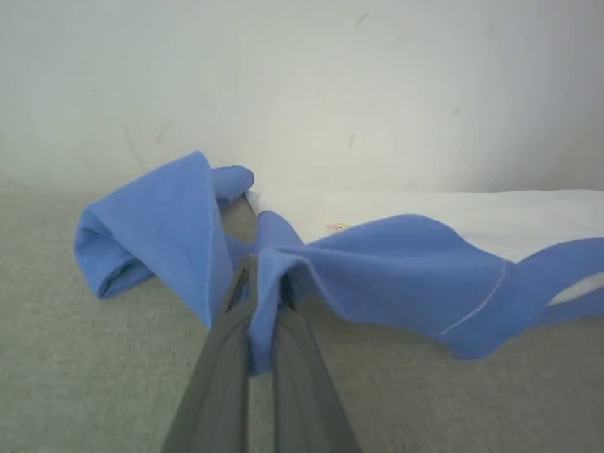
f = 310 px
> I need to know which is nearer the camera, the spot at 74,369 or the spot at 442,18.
The spot at 74,369
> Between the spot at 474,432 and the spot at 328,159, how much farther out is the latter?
Roughly 0.27 m
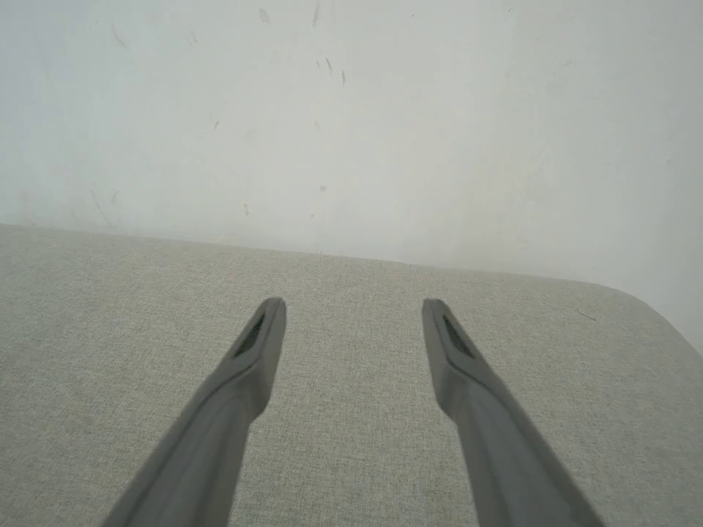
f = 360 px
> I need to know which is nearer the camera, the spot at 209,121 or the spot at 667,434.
The spot at 667,434
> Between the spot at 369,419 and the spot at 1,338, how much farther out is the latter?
Roughly 0.05 m
